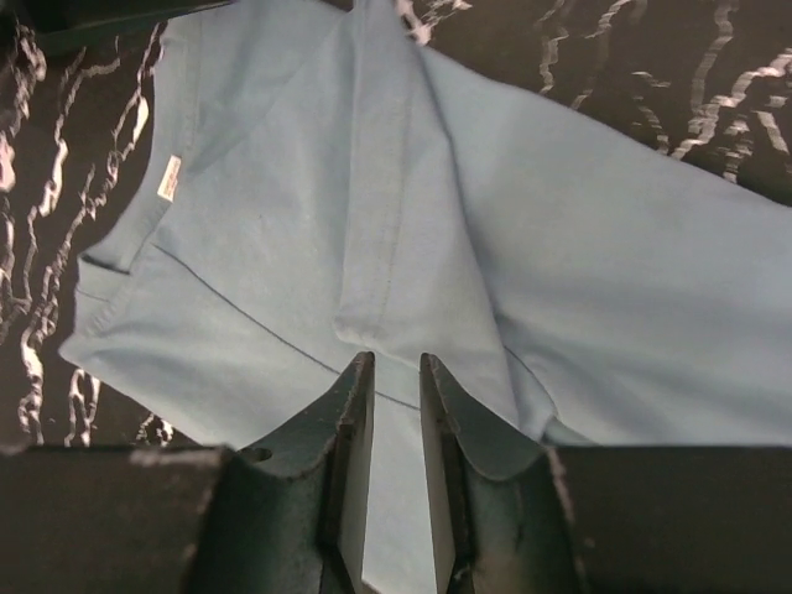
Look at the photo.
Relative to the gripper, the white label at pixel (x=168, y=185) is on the left.
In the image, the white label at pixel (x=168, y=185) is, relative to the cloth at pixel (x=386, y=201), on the left.
